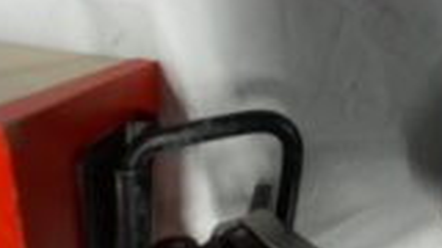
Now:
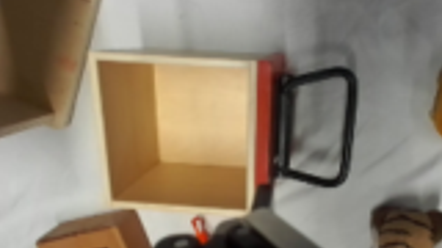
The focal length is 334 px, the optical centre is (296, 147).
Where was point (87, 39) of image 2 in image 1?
out of view
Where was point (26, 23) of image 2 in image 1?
out of view
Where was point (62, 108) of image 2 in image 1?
out of view
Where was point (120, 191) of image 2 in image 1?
out of view
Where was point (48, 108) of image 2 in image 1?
out of view
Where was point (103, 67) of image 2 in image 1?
out of view
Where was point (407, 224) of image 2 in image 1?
out of view
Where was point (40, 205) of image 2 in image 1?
out of view
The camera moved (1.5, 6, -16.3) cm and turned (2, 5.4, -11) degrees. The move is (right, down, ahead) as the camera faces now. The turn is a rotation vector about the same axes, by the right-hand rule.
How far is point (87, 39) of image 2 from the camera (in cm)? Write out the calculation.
Match in image 1: out of view, so can't triangulate
Depth by eye ≈ 30.2 cm
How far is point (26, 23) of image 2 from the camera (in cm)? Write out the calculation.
Match in image 1: out of view, so can't triangulate
Depth by eye ≈ 29.9 cm
